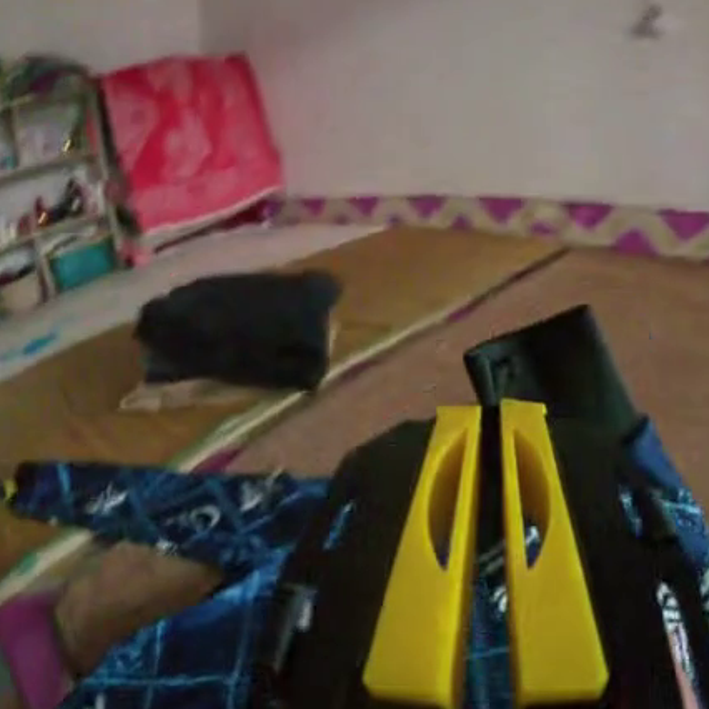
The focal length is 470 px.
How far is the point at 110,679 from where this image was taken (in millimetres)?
391

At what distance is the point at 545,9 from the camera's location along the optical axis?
4.854 ft

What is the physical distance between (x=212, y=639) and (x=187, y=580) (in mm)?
97

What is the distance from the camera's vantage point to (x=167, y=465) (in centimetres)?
72.5

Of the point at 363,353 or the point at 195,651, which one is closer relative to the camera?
the point at 195,651

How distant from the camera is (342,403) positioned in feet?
2.617

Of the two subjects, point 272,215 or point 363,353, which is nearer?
point 363,353

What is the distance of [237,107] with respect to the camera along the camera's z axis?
8.852 feet

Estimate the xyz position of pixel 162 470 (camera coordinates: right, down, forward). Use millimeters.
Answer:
(-306, 168, 711)

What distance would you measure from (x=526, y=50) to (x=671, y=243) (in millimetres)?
971

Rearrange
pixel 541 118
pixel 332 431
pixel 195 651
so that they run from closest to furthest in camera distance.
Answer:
pixel 195 651 → pixel 332 431 → pixel 541 118

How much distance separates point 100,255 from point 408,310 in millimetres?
2302

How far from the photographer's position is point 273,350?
814 millimetres

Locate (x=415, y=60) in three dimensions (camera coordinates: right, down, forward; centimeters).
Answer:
(19.9, -135.3, 196.7)

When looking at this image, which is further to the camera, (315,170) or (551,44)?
(315,170)

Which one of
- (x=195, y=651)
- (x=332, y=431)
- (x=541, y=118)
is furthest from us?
(x=541, y=118)

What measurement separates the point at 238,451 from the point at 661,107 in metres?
1.735

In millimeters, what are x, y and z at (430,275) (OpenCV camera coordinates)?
(222, -243, 1420)

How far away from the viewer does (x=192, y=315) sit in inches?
33.06

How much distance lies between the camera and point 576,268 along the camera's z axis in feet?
4.452

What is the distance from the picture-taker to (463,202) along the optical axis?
2.065 metres

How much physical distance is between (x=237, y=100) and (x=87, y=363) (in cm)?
209.7

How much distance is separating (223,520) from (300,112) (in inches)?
100.33
